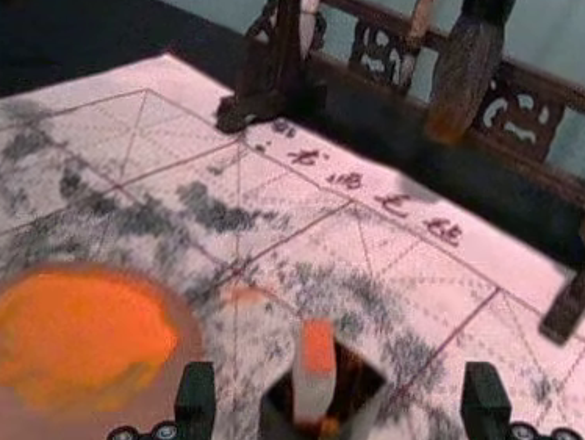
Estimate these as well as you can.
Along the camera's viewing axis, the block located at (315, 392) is 0.18 m out.
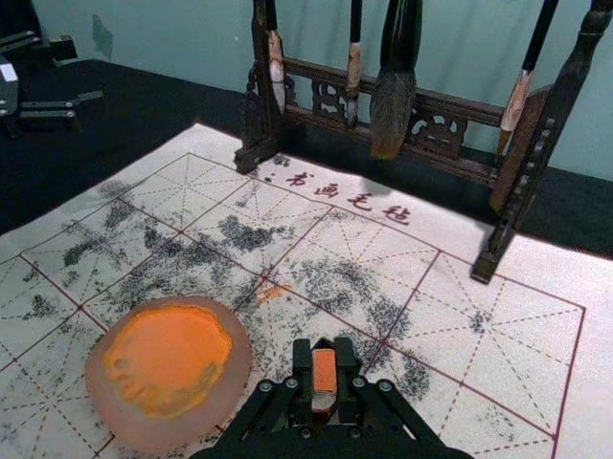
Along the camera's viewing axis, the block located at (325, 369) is 0.15 m out.
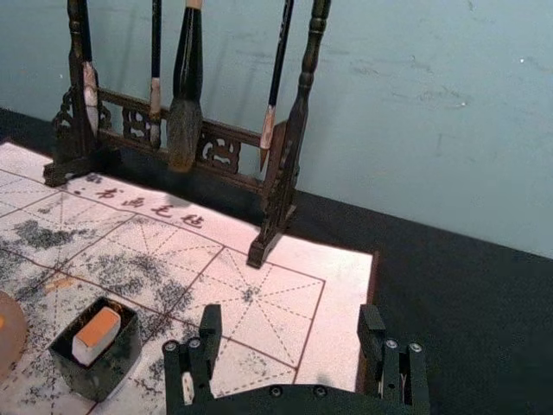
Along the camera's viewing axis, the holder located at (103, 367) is 0.18 m out.
